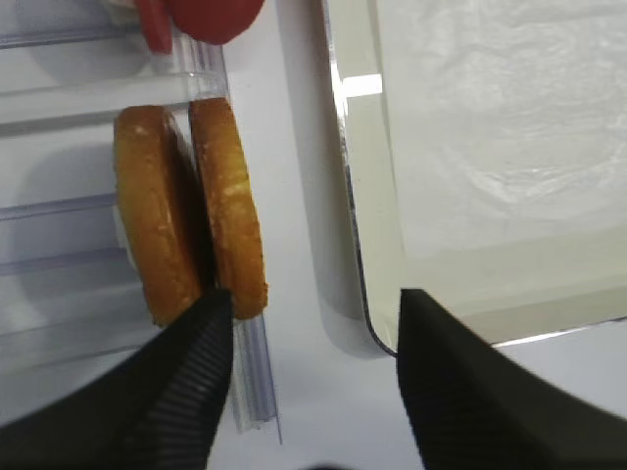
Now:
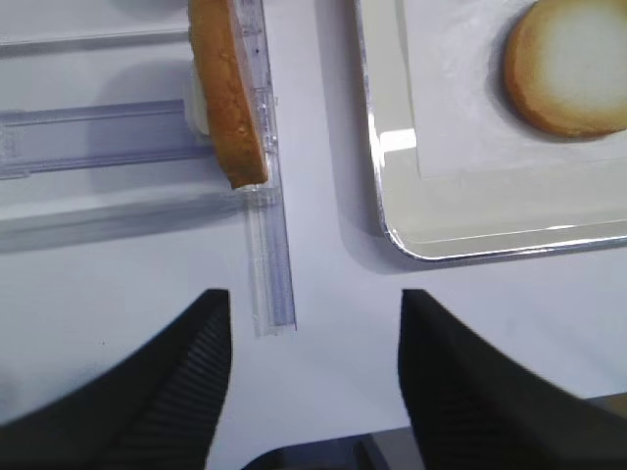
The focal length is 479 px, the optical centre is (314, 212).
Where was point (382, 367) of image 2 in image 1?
[365, 449]
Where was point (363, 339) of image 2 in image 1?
[347, 423]
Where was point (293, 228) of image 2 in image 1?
[271, 318]
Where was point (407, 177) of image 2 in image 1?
[390, 259]
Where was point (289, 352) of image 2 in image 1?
[271, 442]
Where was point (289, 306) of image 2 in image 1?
[269, 398]
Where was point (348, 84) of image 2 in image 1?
[326, 160]
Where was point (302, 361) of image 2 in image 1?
[284, 451]
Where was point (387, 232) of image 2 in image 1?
[371, 328]
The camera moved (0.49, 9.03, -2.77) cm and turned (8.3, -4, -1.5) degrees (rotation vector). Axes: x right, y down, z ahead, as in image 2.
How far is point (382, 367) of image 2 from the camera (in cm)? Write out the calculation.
In image 1: (365, 449)
Lens distortion: small
With the camera's turn undone = (365, 449) rotated by (-8.3, 4, 1.5) degrees = (398, 548)
Parallax in y = 548 - 367 = 181 px
Pixels from centre = 548 - 212 = 336 px
Depth = (focal length * move down - pixels from centre * move ahead) / parallax = (479 * 9.03 - 336 * (-2.77)) / 181 = (4325.37 - (-930.72)) / 181 = 5256.09 / 181 = 29.0 cm
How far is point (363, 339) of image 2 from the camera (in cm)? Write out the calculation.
In image 1: (347, 423)
Lens distortion: small
With the camera's turn undone = (347, 423) rotated by (-8.3, 4, 1.5) degrees = (378, 515)
Parallax in y = 515 - 339 = 176 px
Pixels from centre = 515 - 212 = 303 px
Depth = (focal length * move down - pixels from centre * move ahead) / parallax = (479 * 9.03 - 303 * (-2.77)) / 176 = (4325.37 - (-839.31)) / 176 = 5164.68 / 176 = 29.3 cm
